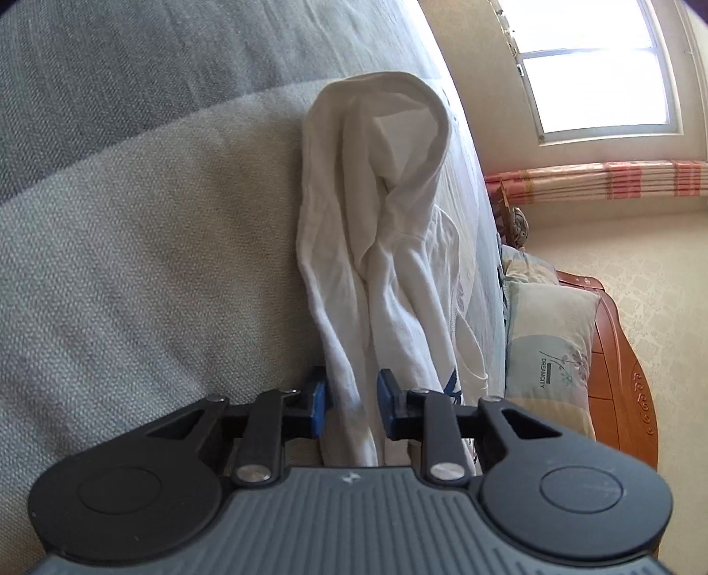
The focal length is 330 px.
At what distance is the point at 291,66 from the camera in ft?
0.454

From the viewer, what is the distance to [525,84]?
1736 millimetres

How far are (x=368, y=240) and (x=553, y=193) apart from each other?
248.0cm

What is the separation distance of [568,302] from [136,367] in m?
1.308

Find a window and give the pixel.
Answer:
[598, 67]

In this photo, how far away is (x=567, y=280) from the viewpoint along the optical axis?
1.545m

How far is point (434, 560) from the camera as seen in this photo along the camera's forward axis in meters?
0.038

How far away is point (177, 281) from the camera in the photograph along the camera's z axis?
0.286 ft

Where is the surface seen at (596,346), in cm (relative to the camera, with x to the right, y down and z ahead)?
(111.2, 21.5, 118.0)

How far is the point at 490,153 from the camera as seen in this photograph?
6.987 ft

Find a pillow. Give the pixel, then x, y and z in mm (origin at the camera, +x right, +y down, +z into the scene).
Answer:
(549, 336), at (676, 130, 973)

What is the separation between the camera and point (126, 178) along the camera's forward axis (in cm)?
7.2

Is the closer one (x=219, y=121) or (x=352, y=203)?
(x=219, y=121)

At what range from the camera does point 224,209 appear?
0.104 m

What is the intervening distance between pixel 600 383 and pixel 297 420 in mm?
1424

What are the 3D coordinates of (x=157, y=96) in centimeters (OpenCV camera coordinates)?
(-6.2, -6.5, 7.8)

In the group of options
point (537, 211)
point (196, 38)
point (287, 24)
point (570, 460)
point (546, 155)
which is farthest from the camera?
point (537, 211)

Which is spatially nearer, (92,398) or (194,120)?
(92,398)

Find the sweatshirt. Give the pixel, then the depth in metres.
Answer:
(354, 274), 0.162 metres

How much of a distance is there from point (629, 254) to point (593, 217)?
21.62 inches
